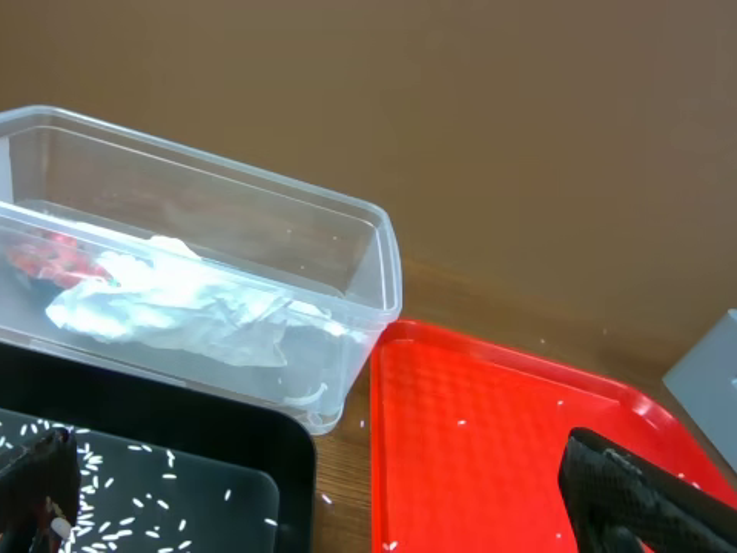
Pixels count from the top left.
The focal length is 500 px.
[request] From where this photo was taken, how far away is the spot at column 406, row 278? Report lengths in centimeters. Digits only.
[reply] 58.4
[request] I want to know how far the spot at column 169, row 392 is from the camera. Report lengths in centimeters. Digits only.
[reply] 27.1
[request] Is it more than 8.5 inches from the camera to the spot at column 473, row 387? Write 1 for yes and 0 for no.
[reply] 1
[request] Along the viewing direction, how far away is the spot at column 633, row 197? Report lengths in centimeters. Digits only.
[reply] 60.7
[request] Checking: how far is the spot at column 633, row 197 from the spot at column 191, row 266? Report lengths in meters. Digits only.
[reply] 0.535
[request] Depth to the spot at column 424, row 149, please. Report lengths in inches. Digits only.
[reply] 22.9
